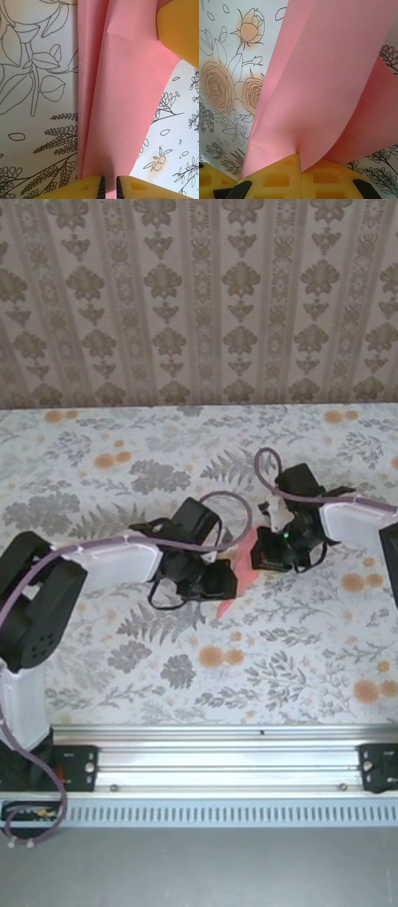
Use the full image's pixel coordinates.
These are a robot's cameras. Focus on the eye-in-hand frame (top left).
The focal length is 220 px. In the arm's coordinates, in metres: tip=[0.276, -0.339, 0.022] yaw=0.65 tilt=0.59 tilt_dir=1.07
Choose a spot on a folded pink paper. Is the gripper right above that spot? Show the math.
Folded pink paper: at (115, 81)
Going straight down, the gripper lands at: (106, 180)
Gap right in the picture ≈ 0.004 m
Gap up in the picture ≈ 0.043 m
Picture right, in the arm's axes = (cos(yaw), sin(yaw)) = (cos(0.65), sin(0.65)) = (0.796, 0.605)
Picture up, in the arm's axes = (-sin(yaw), cos(yaw)) = (-0.605, 0.796)
Move = gap right × picture right + gap up × picture up = 0.004 × (0.796, 0.605) + 0.043 × (-0.605, 0.796) = (-0.023, 0.037) m
Goal = tip + move = (0.276, -0.339) + (-0.023, 0.037) = (0.253, -0.302) m
Length of the move = √((-0.023)² + 0.037²) = 0.044 m
Lined up (within 0.02 m)? 0.044 ≥ 0.02, so no
